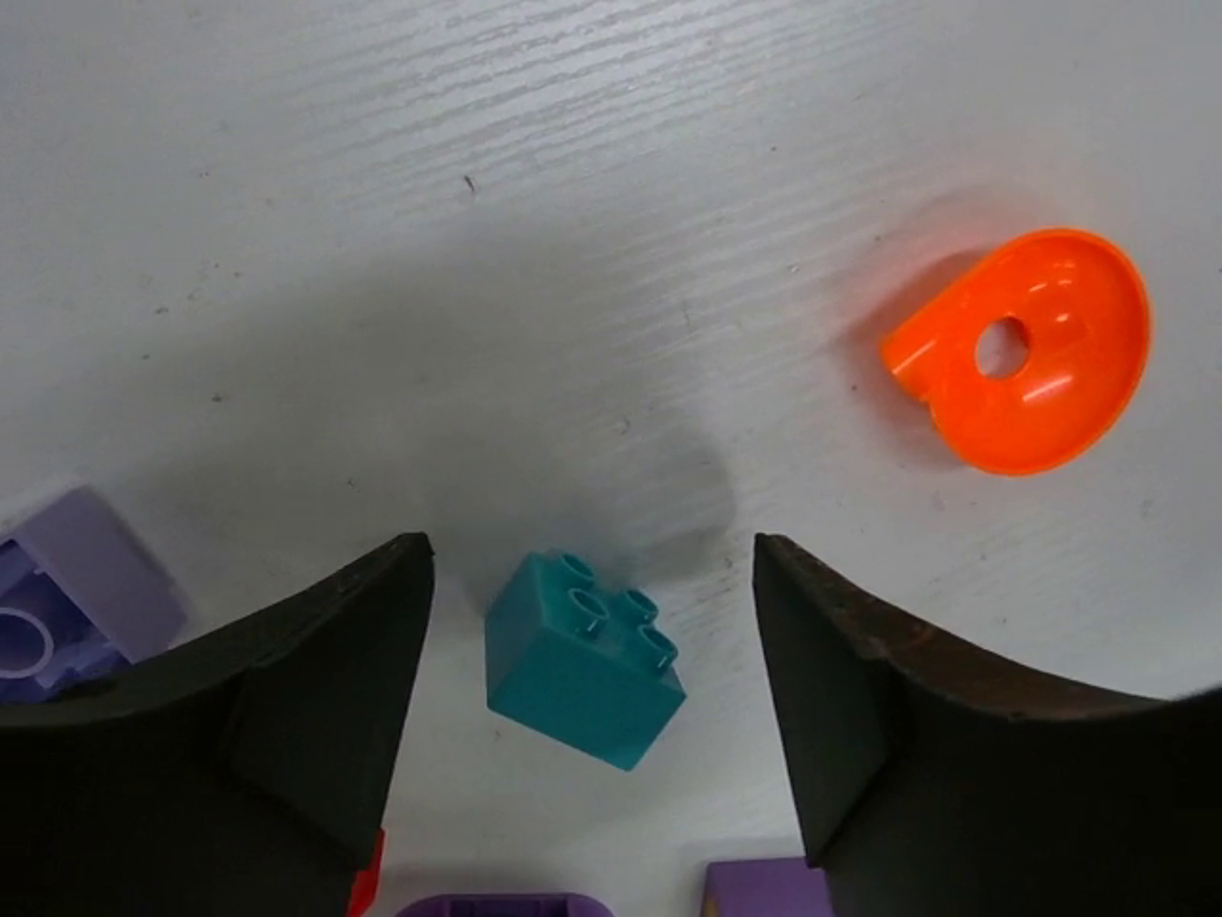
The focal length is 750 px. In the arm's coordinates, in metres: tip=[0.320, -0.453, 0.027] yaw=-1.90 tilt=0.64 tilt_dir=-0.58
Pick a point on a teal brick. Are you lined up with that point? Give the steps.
Teal brick: at (579, 660)
Spot straight below the gripper: (582, 537)
Offset right in the picture ≈ -0.005 m
Offset up in the picture ≈ -0.011 m
Picture right, in the arm's axes = (cos(yaw), sin(yaw)) = (cos(-1.90), sin(-1.90)) = (-0.323, -0.946)
Picture up, in the arm's axes = (-sin(yaw), cos(yaw)) = (0.946, -0.323)
Move = offset right * picture right + offset up * picture up = -0.005 * (-0.323, -0.946) + (-0.011) * (0.946, -0.323) = (-0.009, 0.008) m
Goal = tip + move = (0.320, -0.453) + (-0.009, 0.008) = (0.311, -0.445) m
Length of the move = sqrt((-0.009)^2 + 0.008^2) = 0.012 m
Lined up (within 0.02 m)? 0.012 < 0.02, so yes
